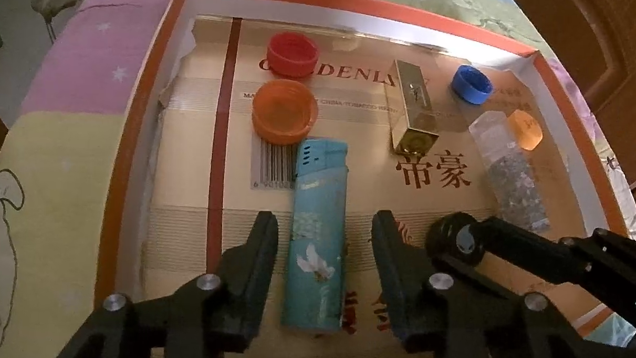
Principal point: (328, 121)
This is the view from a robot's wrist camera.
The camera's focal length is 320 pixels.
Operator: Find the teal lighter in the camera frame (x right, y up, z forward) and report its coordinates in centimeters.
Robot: (-0.5, -5.6, 10.8)
